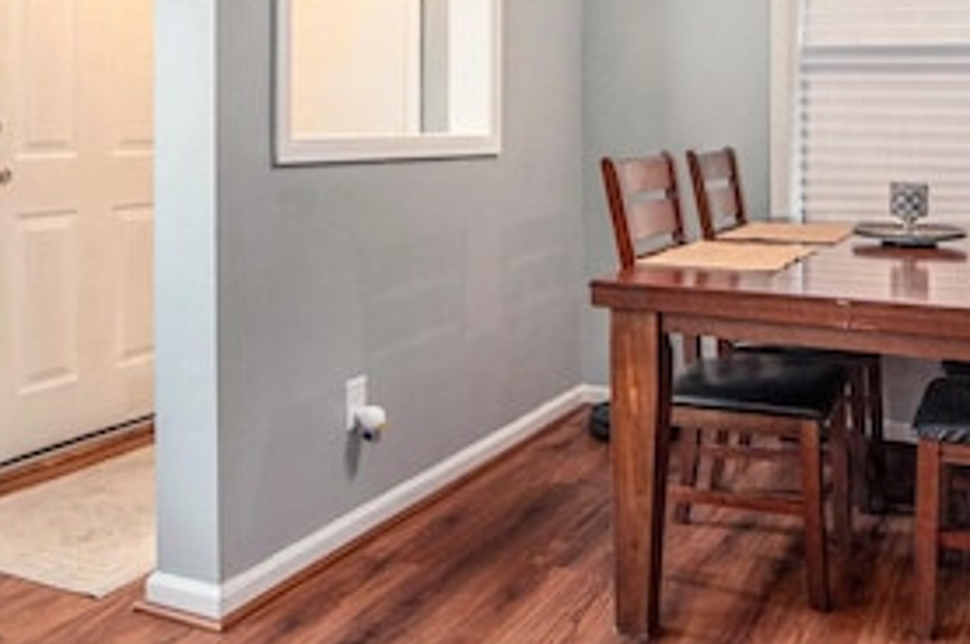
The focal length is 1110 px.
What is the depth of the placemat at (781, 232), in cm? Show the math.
Edge pixels: (712, 234), (849, 237)
True size ≈ 37.8 cm
Size in pixels = √((849 − 712)² + (237 − 234)²) = 137 px
Distance from the camera = focal length × true size / size in pixels = 1110 × 37.8 / 137 = 306.3 cm
